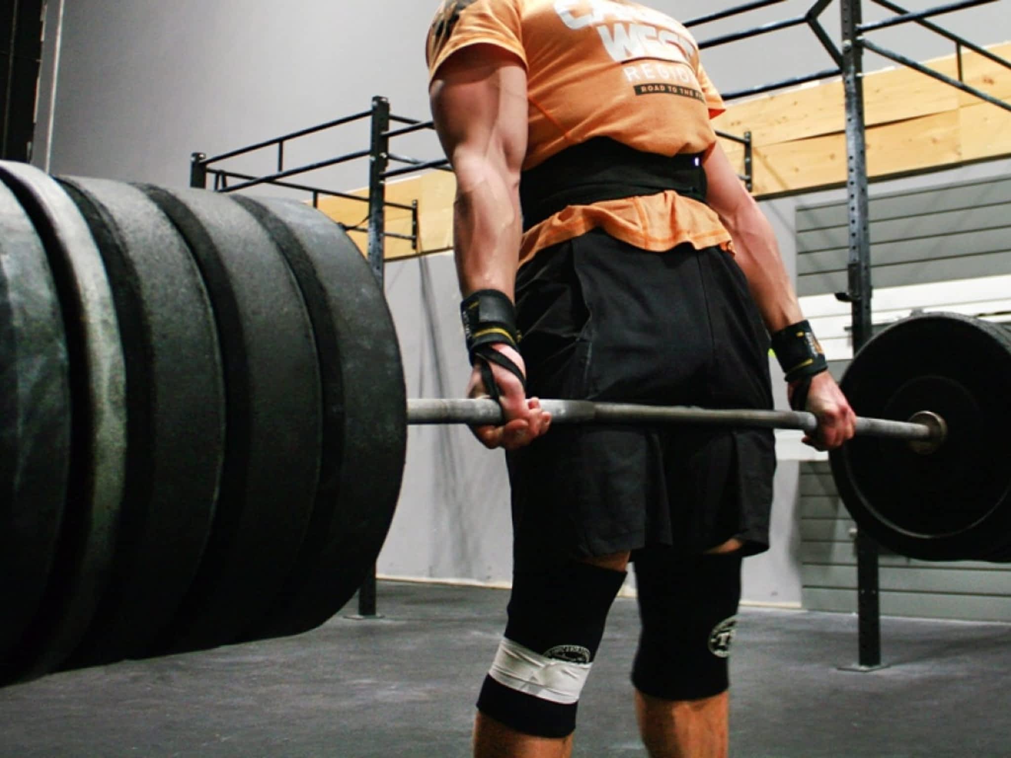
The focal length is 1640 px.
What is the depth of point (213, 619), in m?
2.42
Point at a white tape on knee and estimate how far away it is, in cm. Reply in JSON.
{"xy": [538, 673], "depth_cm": 287.2}
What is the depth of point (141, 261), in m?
2.33
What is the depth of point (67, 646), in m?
2.30
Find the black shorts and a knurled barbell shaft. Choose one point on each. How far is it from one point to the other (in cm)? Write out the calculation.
Black shorts: at (641, 360), depth ≈ 297.6 cm
Knurled barbell shaft: at (658, 414), depth ≈ 290.4 cm
Gap in the image plane ≈ 10.0 cm
Depth gap = 297.6 − 290.4 = 7.2 cm
Distance = √(gap in the image plane² + depth gap²) = √(10.0² + 7.2²) = 12.3 cm
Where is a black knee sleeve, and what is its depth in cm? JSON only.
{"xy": [548, 648], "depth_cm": 288.6}
